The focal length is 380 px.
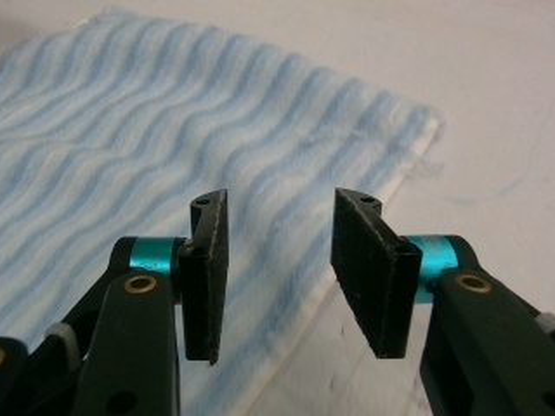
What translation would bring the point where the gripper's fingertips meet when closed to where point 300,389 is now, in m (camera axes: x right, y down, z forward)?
(0.010, 0.054, 0.019)

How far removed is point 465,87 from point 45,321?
0.793 ft

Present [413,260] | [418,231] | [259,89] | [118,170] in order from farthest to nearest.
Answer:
[259,89] → [118,170] → [418,231] → [413,260]

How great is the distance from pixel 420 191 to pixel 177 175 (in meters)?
0.117

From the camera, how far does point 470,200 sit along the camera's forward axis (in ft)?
0.579

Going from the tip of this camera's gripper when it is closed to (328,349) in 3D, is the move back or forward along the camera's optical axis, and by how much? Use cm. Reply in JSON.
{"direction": "forward", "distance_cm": 2.6}

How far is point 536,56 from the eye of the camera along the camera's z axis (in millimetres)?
235

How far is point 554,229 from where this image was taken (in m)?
0.168

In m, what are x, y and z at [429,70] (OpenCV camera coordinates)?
(0.089, -0.081, 0.231)

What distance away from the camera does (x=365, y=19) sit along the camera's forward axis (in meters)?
0.266

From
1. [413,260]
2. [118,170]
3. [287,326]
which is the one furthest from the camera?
[118,170]

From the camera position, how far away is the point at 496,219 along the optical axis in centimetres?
17.1

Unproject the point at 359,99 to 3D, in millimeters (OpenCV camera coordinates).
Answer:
(46, -61, 217)

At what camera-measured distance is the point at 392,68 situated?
0.765 ft

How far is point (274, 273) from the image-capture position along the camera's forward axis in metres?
0.156

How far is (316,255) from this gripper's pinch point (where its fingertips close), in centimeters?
5.3

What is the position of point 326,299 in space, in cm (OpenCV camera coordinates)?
(1.9, 3.6, 15.0)

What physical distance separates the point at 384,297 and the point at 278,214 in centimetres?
9.8

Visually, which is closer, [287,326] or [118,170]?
[287,326]

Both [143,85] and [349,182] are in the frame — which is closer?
[349,182]

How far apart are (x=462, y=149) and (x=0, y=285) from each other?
0.223 metres

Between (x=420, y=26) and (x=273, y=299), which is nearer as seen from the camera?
(x=273, y=299)

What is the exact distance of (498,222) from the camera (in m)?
0.170

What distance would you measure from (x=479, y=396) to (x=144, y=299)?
54 millimetres

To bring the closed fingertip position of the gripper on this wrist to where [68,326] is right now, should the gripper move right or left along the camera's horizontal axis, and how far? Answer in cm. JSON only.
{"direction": "left", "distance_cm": 3.5}

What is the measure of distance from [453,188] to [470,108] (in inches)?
2.30

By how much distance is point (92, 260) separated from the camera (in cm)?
15.9
